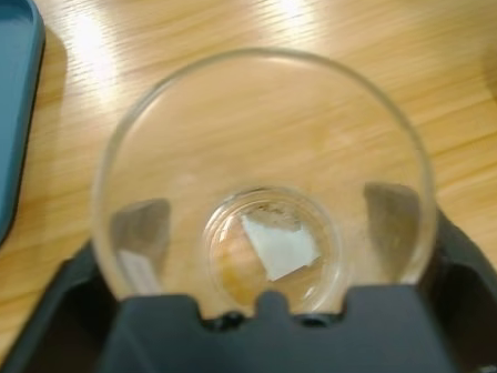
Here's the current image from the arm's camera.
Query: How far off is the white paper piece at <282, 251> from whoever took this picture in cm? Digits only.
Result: 14.8
